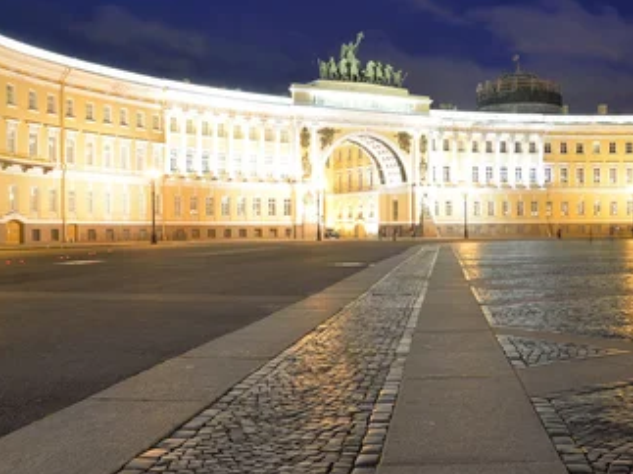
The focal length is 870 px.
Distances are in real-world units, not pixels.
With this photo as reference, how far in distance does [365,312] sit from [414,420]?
8196mm

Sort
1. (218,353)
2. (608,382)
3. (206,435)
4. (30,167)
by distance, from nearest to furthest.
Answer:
(206,435) < (608,382) < (218,353) < (30,167)

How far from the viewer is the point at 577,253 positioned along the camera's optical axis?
45.4 m

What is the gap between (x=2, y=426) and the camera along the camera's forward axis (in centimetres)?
668

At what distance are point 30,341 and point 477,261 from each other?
2642 centimetres

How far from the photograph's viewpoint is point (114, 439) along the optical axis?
6020mm

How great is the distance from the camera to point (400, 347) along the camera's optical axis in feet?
33.5

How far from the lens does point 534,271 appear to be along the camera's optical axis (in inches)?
1085

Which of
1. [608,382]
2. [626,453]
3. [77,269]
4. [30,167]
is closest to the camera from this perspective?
[626,453]

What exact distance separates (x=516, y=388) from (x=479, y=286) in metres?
13.3

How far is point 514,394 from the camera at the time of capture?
6.98 m

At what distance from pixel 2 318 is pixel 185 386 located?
7476 mm

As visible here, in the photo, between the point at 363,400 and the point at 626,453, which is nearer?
the point at 626,453

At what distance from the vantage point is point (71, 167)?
8031 centimetres

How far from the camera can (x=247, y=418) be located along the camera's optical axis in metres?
6.72

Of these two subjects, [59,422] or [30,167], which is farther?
[30,167]

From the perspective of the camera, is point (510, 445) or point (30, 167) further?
point (30, 167)

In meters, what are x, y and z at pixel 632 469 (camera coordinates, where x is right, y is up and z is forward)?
(1.84, -1.36, 4.90)

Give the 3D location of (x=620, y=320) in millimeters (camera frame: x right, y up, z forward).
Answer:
(4529, -1250, 12538)

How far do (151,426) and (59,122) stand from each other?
252 feet

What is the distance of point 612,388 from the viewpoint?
7345 mm

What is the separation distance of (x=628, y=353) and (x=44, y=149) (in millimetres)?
73197

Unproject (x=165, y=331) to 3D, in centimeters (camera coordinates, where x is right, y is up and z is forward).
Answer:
(-205, -131, 1230)
